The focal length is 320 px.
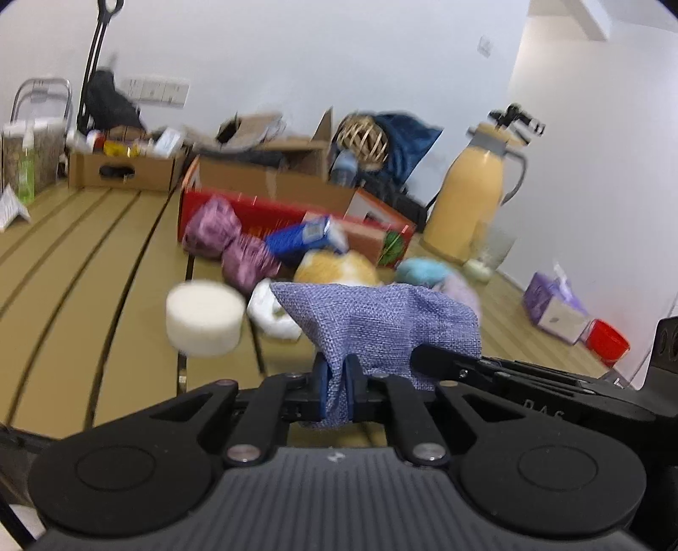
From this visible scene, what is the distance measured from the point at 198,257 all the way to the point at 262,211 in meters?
0.095

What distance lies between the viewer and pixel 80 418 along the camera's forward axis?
12.6cm

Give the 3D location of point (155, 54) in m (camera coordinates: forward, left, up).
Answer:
(0.737, 0.623, 0.782)

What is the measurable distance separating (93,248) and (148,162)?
244 mm

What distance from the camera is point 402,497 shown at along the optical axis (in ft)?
0.151

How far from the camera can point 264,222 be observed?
379mm

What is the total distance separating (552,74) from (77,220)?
7.793ft

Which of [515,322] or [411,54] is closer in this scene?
[515,322]

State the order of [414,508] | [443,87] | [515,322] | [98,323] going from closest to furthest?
[414,508], [98,323], [515,322], [443,87]

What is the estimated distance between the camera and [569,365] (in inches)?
14.92

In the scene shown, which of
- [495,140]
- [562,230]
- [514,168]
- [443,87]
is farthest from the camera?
[514,168]

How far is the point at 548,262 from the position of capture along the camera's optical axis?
1802 mm

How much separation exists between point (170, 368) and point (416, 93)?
134.9 centimetres

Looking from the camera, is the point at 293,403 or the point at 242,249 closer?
the point at 293,403

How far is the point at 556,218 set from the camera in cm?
171.5

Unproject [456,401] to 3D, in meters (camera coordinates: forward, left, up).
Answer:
(0.082, -0.034, -0.034)

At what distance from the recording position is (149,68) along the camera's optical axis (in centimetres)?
75.7

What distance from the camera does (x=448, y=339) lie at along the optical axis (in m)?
0.186

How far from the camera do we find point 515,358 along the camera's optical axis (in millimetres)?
351

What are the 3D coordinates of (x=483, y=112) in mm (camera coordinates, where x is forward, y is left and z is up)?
(1272, -717, 839)

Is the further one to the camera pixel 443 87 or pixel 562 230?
pixel 562 230

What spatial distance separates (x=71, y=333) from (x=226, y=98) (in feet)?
3.376

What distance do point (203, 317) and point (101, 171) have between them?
446mm
